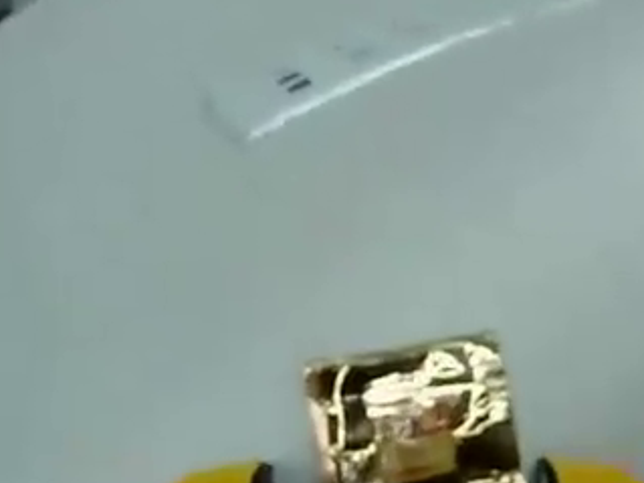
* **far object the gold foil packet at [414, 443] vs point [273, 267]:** Point [273, 267].
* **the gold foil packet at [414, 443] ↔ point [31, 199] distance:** 23.9 centimetres.
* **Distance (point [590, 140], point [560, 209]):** 4.9 centimetres.
